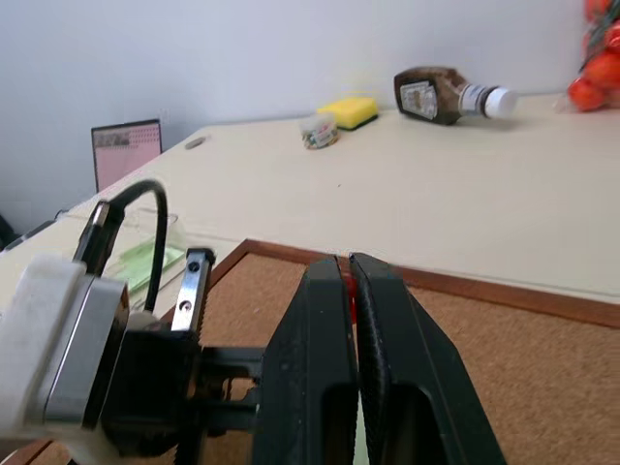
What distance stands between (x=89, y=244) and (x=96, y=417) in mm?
56

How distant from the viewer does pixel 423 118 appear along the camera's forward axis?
0.570 m

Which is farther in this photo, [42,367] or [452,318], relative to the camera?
[452,318]

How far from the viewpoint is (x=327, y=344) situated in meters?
0.063

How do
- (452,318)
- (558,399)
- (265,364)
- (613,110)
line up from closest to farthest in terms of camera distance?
1. (265,364)
2. (558,399)
3. (452,318)
4. (613,110)

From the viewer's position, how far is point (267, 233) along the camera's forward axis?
1.423 ft

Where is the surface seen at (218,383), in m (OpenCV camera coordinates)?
(-0.037, 0.065, 0.164)

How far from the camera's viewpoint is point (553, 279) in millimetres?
268

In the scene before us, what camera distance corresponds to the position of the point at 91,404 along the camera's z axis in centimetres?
10.5

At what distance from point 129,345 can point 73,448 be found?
0.110 feet

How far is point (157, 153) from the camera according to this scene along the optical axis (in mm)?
948

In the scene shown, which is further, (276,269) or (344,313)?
(276,269)

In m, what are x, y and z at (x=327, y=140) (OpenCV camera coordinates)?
(0.037, -0.145, 0.606)

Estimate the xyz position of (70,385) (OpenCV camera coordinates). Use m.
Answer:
(-0.063, 0.041, 0.101)

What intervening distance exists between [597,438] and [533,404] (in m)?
0.027

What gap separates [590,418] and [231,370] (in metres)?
0.171

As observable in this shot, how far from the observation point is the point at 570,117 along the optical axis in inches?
18.03

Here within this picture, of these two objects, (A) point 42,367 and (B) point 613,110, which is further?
(B) point 613,110

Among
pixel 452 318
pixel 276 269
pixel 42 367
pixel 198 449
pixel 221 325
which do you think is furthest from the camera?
pixel 276 269

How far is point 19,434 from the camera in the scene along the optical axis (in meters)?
0.097

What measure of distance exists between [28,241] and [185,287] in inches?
21.81

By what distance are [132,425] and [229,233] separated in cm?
34.5

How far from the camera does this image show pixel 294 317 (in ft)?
0.232
